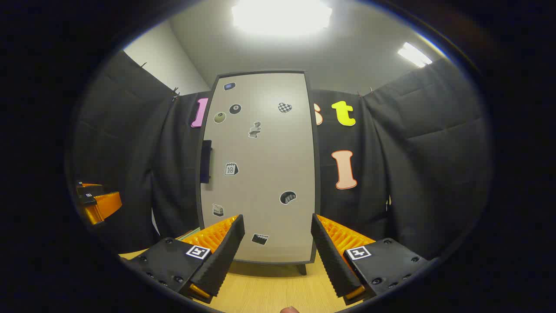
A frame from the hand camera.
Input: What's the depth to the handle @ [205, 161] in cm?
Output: 36.5 cm
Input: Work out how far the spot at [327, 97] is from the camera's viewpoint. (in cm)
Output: 101.7 cm
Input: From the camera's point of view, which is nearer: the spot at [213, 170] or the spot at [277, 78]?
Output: the spot at [213, 170]
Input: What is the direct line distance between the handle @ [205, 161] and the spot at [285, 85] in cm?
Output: 40.0 cm
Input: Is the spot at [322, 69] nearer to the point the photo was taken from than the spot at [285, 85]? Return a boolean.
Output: false
